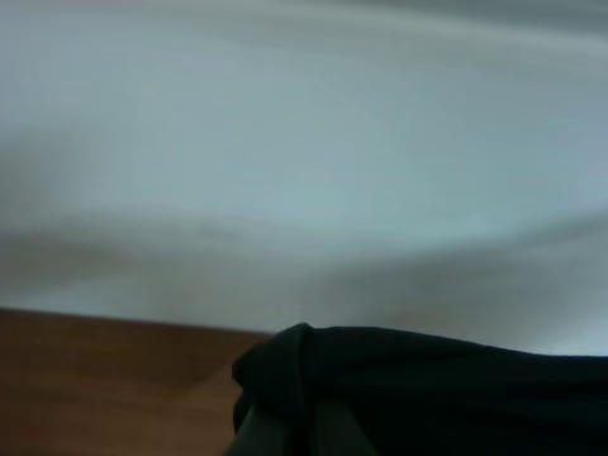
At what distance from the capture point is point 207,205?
0.366 m

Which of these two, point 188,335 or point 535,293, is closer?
point 535,293

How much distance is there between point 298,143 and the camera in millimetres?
316

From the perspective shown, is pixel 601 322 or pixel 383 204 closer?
pixel 383 204

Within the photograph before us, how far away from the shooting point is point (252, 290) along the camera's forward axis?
453 mm

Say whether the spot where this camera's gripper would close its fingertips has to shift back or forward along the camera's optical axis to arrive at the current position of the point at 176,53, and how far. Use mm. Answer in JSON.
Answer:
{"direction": "forward", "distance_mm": 176}

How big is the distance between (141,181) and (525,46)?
0.303 metres

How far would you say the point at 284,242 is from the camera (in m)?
0.395

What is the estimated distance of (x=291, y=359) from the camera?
89mm

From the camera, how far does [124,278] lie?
44.5 centimetres

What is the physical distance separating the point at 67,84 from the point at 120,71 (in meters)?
0.043

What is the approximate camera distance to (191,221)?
380 mm

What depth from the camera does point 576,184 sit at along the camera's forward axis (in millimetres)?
330

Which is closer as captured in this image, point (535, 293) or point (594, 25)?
point (594, 25)

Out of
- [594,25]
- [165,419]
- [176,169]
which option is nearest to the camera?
[594,25]

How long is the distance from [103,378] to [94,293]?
0.094 metres

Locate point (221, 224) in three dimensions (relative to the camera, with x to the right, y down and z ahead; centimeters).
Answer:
(-7.7, -0.3, 38.2)

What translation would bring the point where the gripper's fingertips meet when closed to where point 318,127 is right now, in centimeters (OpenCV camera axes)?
(1.2, -10.9, 21.0)

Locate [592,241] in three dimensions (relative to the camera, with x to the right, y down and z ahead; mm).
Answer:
(265, 12, 375)

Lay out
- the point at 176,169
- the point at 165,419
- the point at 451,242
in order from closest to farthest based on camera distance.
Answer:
the point at 176,169, the point at 451,242, the point at 165,419

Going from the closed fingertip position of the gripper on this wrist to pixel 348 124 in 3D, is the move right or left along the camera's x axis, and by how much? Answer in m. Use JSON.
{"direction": "right", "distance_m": 0.034}

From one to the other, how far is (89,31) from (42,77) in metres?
0.056

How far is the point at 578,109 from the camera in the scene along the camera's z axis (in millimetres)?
285

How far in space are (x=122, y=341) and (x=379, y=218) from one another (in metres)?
0.334

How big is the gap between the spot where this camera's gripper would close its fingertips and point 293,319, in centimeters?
40.3

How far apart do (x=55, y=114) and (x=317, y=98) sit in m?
0.197

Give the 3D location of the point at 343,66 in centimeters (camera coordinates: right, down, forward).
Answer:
(2.6, -10.7, 27.2)
